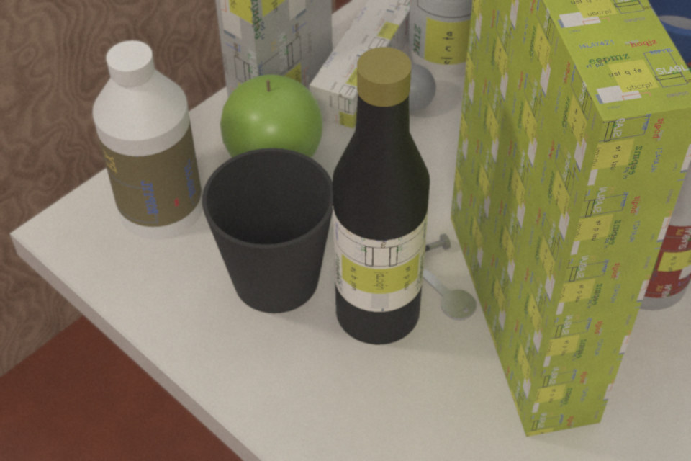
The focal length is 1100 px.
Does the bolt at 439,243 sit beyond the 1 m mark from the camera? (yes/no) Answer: no
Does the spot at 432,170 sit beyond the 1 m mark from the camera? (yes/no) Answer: no
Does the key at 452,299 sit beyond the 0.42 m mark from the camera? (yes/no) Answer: yes
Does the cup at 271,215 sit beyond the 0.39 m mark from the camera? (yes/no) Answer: yes
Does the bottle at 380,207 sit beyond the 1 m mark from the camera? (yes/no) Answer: no
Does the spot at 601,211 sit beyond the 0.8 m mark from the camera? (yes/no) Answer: no
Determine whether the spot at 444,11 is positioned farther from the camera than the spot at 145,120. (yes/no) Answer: yes
